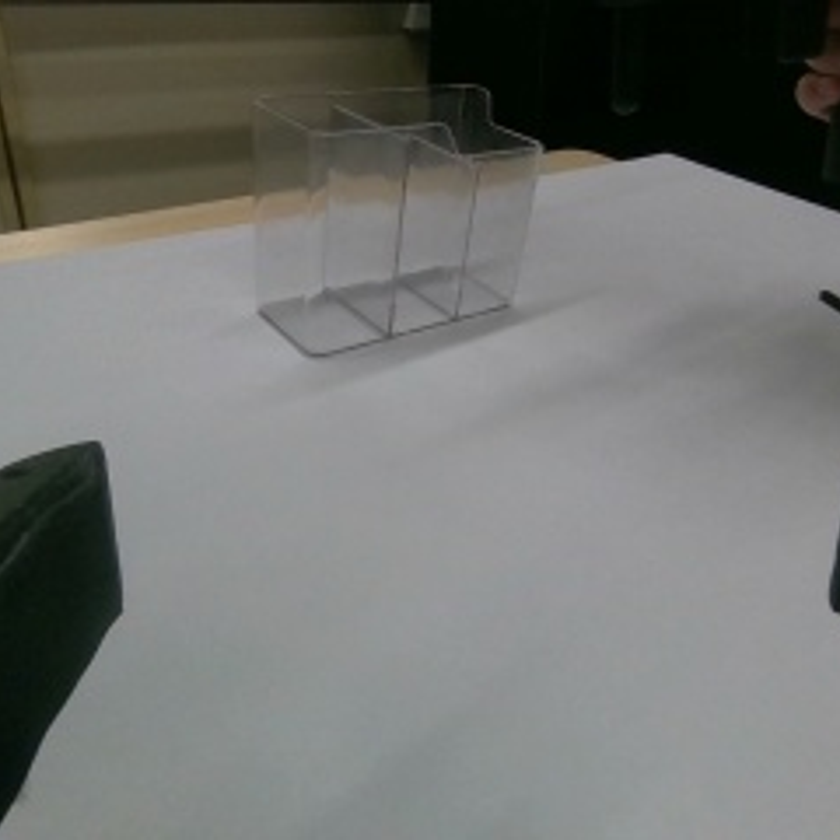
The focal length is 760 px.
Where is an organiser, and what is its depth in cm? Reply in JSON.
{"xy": [393, 173], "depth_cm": 31.5}
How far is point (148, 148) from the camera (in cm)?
149.0
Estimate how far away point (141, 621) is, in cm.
21.6
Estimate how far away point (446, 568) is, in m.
0.24
